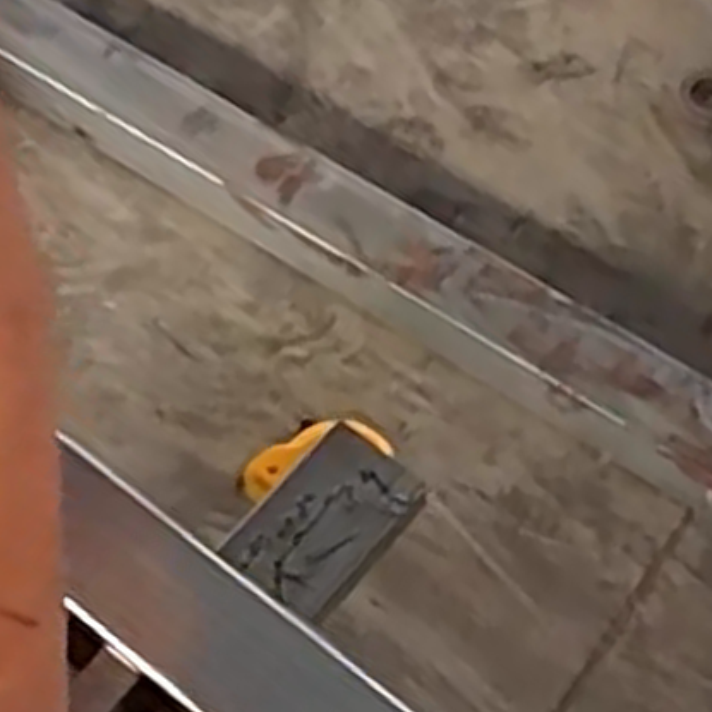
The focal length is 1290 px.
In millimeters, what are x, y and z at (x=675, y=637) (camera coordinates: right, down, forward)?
(342, 302, 1359)

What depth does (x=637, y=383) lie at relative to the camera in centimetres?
137.3

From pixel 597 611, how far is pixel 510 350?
296 mm

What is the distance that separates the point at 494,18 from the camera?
173.4 cm

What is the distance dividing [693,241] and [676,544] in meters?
0.397

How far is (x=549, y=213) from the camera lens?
1.585m

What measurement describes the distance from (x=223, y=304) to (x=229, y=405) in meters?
0.131

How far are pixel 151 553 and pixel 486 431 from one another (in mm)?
993

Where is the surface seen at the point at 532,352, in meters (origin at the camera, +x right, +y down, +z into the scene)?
(0.194, -0.003, 1.405)

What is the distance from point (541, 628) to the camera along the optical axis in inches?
53.72

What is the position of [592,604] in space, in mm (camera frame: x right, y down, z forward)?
(253, 266, 1357)

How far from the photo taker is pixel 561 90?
1702mm

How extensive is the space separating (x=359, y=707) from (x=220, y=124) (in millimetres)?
1155

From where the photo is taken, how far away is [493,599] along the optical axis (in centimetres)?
139.3

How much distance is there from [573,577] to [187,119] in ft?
2.279

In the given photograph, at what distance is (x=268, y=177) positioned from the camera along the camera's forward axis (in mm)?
1510

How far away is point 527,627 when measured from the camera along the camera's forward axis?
137.0cm

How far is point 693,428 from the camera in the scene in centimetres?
134.9
